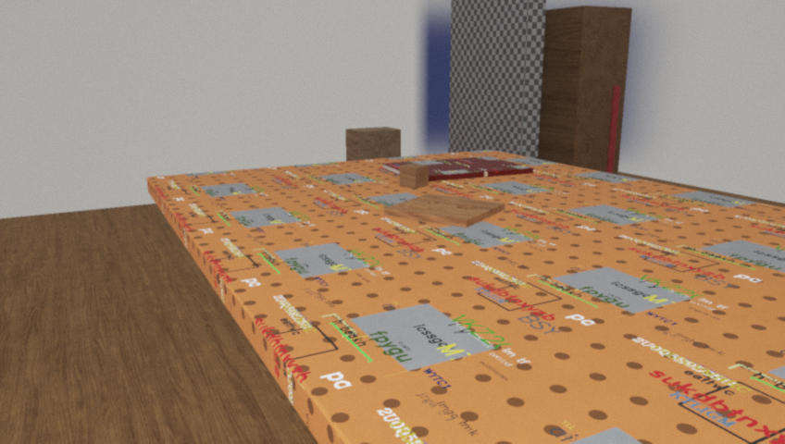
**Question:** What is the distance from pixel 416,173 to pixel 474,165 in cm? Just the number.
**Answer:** 21.8

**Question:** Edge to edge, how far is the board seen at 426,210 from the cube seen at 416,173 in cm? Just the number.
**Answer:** 8.6

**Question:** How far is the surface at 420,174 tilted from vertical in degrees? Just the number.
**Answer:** 0

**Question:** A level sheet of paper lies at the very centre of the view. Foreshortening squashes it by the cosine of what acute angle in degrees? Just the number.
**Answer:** 76

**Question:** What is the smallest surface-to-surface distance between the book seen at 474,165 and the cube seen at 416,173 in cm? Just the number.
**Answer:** 0.8

